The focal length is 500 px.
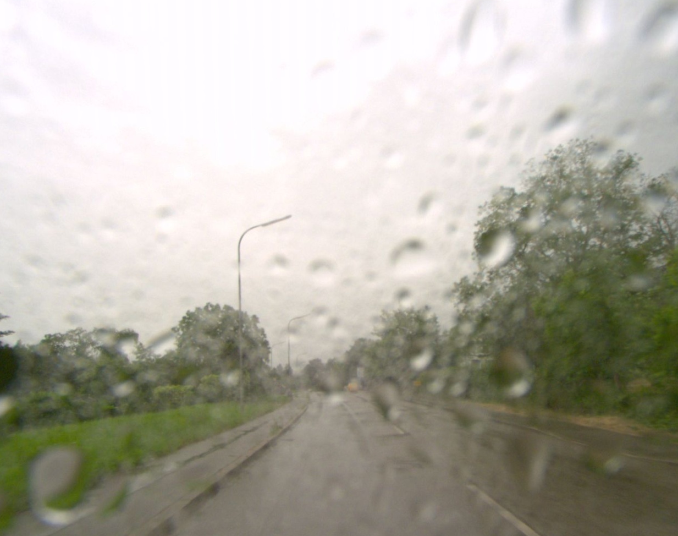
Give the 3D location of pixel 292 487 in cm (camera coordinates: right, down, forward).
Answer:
(-77, 356, 761)

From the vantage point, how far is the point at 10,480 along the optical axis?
644 cm

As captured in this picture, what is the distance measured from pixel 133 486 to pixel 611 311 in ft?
51.0

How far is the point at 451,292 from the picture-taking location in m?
50.5

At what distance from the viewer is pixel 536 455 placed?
390 inches

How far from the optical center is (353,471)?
8.61 metres

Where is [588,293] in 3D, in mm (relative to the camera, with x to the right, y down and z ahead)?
(8425, 909, 17152)

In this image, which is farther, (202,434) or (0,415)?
(0,415)

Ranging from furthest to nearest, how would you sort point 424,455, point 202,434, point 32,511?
1. point 202,434
2. point 424,455
3. point 32,511

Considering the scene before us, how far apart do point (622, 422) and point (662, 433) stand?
1.57 metres

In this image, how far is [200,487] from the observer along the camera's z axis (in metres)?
7.20

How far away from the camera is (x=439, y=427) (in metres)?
16.0

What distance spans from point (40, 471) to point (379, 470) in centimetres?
575

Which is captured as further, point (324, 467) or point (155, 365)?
point (155, 365)

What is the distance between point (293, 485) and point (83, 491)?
3.20m

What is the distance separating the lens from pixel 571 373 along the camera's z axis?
19486 millimetres

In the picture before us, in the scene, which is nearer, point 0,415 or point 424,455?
point 424,455

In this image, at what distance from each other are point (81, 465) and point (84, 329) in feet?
239

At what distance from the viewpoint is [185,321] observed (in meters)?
63.4

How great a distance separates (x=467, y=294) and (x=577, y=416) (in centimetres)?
3480

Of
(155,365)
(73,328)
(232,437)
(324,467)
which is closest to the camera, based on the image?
(324,467)

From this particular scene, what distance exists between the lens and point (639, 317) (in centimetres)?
1865

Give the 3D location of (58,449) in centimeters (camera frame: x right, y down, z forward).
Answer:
(-632, 403, 1063)
